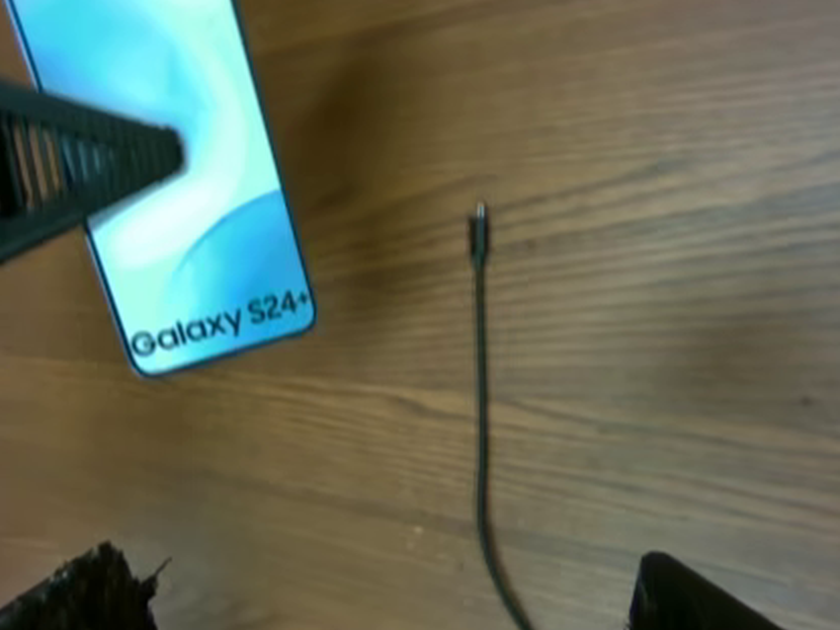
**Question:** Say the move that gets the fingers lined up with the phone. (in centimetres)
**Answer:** left 9.6 and up 7.2

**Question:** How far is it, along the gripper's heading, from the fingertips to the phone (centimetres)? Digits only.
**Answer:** 18.5

